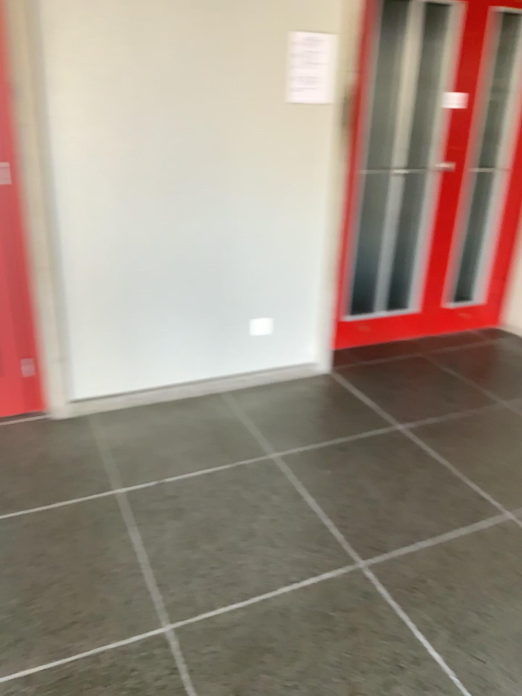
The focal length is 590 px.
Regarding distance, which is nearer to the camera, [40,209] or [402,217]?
[40,209]

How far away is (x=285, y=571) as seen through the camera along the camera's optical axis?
6.35 feet

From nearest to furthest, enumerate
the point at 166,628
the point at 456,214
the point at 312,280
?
the point at 166,628
the point at 312,280
the point at 456,214

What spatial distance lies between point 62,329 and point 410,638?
1.87m

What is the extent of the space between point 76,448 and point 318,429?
1102 millimetres

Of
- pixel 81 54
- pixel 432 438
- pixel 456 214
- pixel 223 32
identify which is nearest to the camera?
pixel 81 54

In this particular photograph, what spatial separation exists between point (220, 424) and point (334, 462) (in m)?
0.59

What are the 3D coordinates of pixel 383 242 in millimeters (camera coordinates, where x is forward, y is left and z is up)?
(3516, -728, 625)

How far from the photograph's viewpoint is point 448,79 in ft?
10.9

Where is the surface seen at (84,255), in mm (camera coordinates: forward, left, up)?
(2582, 785, 399)

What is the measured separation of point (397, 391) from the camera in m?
3.19

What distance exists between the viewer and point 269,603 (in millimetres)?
1806

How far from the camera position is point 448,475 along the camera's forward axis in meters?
2.47

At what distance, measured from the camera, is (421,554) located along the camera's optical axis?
6.66 feet

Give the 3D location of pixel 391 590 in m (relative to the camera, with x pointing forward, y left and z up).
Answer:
(1.88, -0.42, -0.78)

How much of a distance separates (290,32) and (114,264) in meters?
1.28

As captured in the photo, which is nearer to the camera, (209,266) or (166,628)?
(166,628)

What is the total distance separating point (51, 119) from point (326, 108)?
4.06 feet

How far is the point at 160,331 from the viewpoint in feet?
9.41

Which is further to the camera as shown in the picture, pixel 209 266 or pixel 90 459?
pixel 209 266

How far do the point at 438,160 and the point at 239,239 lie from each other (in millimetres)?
1408

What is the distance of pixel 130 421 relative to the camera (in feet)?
9.10

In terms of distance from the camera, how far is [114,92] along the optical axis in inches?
93.8
